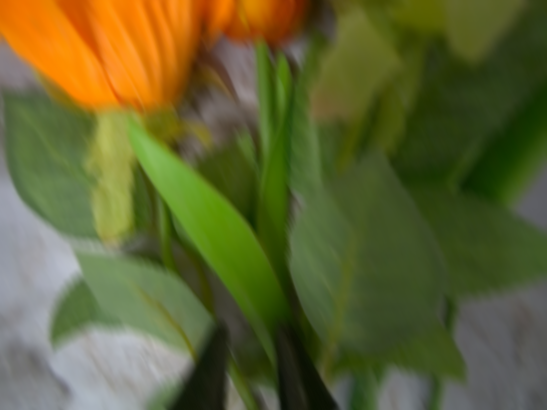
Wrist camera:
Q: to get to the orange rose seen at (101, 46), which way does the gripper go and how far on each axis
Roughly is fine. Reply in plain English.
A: 4 cm to the left, 10 cm up and 1 cm forward from the fingertips.
